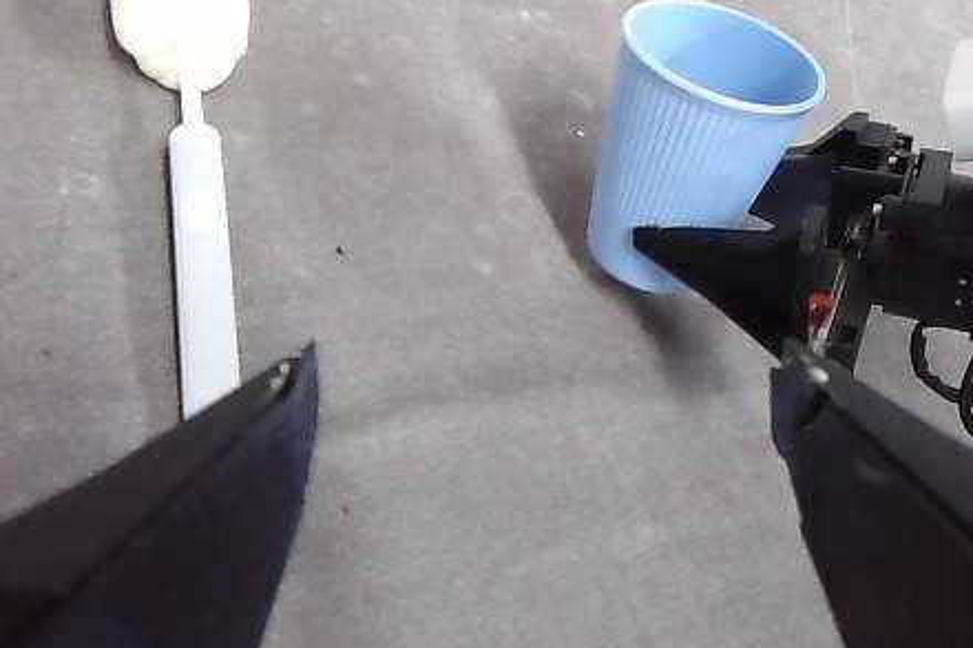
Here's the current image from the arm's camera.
- quick check: the cup left or right of the tool tip
A) right B) left
- A)
- Test item: indicate whether the brush is located left or right of the gripper.
A) left B) right
- A)
- Suppose you drive the end effector forward by 0.32 m. Would you still come up short of the brush?
A) Yes B) No
- B)
- The cup is how far from the camera?
A) 0.383 m B) 0.559 m
- A)
